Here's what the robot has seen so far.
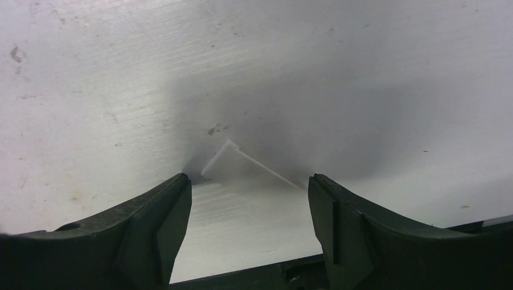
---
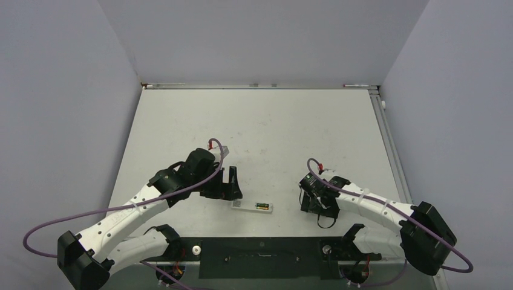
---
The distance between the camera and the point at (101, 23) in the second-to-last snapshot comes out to 0.107 meters.
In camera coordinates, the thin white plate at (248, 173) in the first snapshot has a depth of 0.150 meters.
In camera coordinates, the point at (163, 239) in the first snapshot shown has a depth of 0.106 meters.
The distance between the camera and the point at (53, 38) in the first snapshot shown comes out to 0.109 meters.
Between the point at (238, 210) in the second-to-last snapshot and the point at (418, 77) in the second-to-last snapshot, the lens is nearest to the point at (418, 77) in the second-to-last snapshot.
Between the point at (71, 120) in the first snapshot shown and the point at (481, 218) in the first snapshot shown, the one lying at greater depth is the point at (481, 218) in the first snapshot shown.
